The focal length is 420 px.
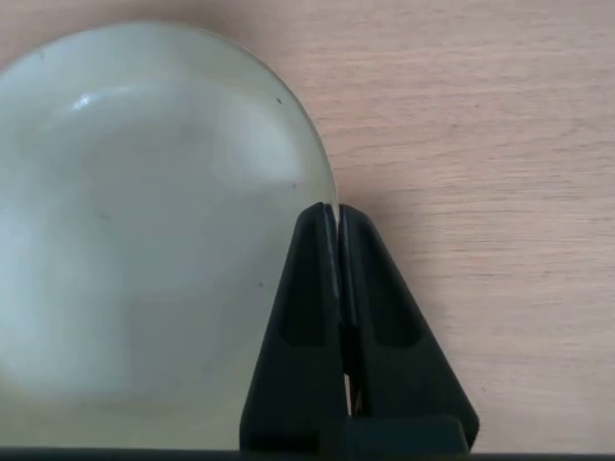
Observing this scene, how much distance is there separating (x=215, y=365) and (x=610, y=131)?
16.6cm

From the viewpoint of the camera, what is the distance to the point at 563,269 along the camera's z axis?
141 mm

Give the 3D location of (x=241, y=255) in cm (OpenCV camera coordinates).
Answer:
(-2.4, 0.9, 14.9)

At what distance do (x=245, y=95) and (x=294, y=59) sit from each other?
1.52 inches

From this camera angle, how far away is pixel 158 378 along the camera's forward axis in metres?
0.145

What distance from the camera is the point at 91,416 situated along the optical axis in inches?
5.64

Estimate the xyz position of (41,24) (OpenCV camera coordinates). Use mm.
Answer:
(-126, -98, 194)

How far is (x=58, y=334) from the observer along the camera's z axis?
0.150 meters

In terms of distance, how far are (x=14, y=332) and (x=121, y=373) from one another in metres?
0.043

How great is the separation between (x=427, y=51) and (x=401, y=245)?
0.082 m

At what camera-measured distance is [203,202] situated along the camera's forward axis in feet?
0.500

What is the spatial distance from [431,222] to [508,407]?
6.4 centimetres

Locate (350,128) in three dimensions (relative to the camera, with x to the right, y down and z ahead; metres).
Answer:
(0.017, -0.040, 0.163)

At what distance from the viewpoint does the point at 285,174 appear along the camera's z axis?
0.479ft

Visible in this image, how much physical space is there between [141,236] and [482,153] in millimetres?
130

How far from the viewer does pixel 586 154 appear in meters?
0.151

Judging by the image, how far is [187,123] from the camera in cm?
15.4

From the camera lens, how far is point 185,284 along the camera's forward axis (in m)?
0.150
